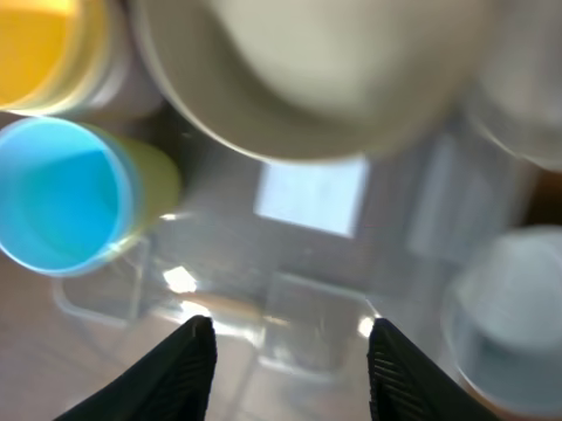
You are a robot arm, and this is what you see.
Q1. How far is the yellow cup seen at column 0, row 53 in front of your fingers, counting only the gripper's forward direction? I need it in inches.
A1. ~4.7 inches

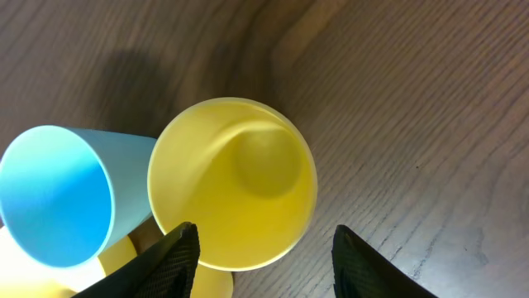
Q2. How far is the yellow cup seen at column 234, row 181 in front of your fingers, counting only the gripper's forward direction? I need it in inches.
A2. ~3.6 inches

